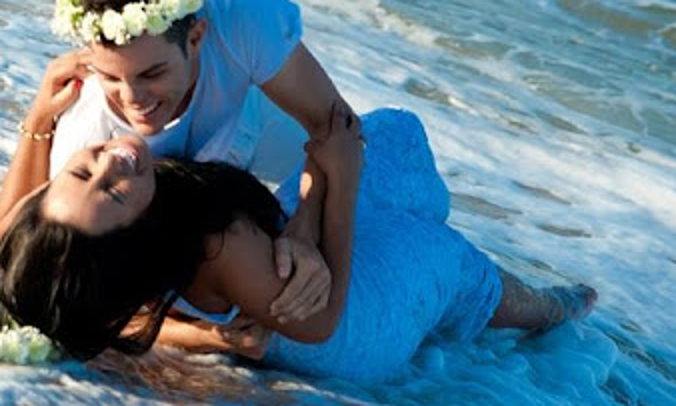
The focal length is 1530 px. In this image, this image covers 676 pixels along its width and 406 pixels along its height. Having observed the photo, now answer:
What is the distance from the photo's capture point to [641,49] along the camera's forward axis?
11325mm

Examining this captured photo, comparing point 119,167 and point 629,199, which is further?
point 629,199

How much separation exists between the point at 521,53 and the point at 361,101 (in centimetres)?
231

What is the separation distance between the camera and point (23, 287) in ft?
12.9

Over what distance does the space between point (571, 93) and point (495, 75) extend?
1.65ft

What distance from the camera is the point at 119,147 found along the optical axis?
400cm

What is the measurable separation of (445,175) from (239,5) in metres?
2.79

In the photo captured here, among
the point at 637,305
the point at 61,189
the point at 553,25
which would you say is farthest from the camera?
the point at 553,25

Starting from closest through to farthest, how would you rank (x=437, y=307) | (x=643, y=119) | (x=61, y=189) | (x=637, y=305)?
(x=61, y=189) < (x=437, y=307) < (x=637, y=305) < (x=643, y=119)

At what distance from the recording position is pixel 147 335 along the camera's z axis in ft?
13.9

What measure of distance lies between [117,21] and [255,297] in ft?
2.79

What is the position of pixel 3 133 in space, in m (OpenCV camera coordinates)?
(-1.32, -0.28, 5.97)

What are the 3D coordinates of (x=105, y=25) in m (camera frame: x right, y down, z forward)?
(-0.63, -0.49, 4.14)

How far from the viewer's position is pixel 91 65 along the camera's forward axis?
14.3 feet

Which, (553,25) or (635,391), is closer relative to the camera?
(635,391)

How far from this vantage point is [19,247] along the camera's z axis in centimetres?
389

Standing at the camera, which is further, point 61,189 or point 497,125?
point 497,125

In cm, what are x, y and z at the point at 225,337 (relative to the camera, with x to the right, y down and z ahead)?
(-33, 39, 445)

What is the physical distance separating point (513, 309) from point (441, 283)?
0.48 meters

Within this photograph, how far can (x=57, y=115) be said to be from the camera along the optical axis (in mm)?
4540

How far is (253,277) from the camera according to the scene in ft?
13.8

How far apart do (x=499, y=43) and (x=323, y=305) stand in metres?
5.89

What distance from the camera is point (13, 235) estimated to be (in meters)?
3.92
